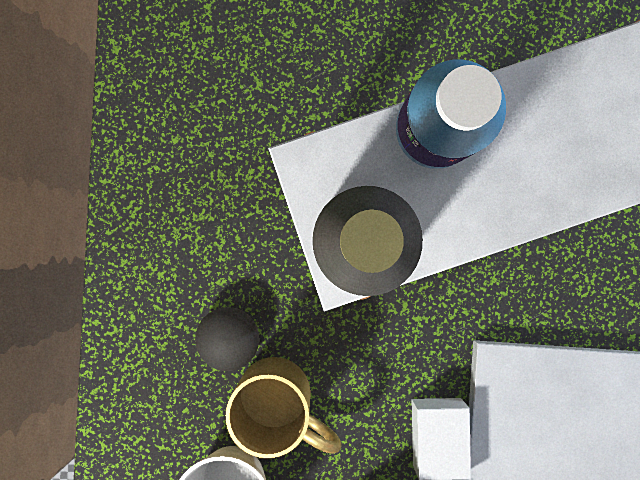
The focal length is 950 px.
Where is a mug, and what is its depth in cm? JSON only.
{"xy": [275, 411], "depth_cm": 87.0}
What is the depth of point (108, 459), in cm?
87.4
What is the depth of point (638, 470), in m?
0.848
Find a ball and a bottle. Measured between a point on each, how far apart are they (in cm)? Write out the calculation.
Ball: at (227, 339), depth ≈ 81.7 cm
Bottle: at (367, 240), depth ≈ 45.0 cm
Difference across the image ≈ 13.3 cm
Depth difference = 81.7 - 45.0 = 36.7 cm
Total distance = sqrt(difference across the image^2 + depth difference^2) = sqrt(13.3^2 + 36.7^2) = 39.0 cm
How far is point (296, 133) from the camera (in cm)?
87.3
